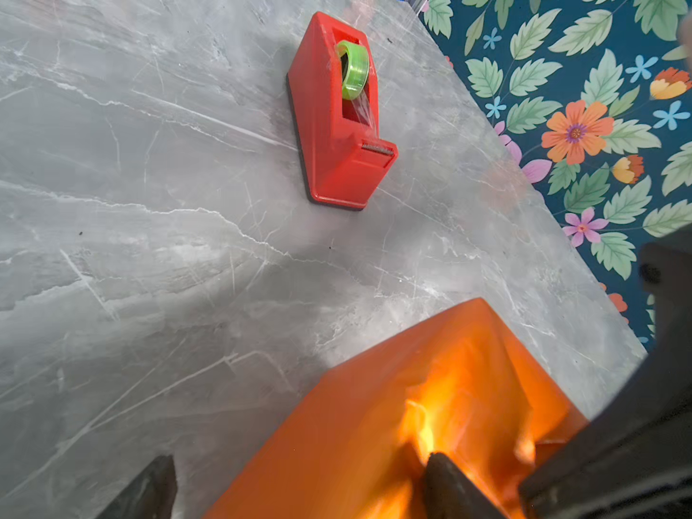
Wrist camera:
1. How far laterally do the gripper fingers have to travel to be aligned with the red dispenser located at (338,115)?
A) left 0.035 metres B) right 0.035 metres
B)
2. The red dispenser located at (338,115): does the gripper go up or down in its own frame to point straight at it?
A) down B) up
B)
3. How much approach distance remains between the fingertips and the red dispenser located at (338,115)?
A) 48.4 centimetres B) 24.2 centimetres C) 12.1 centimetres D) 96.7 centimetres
B)
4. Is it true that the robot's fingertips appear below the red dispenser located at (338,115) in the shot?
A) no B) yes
B)
